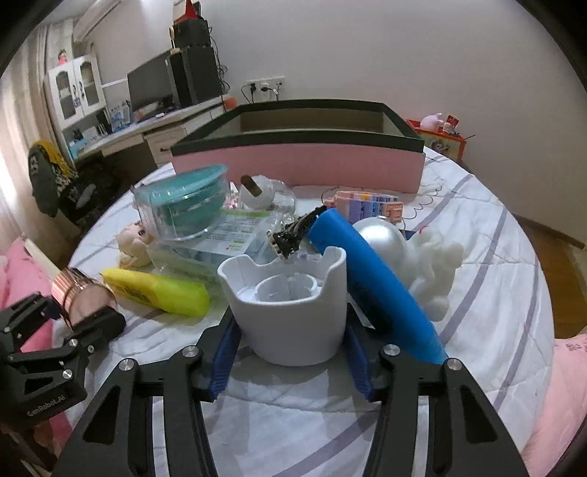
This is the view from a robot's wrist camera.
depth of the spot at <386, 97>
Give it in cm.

About 98 centimetres

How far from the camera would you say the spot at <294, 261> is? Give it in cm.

About 10 centimetres

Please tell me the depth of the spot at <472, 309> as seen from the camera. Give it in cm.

About 10 centimetres

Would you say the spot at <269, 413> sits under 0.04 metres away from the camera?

No

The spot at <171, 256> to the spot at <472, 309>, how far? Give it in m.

About 0.19 metres

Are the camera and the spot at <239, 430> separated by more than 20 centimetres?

No

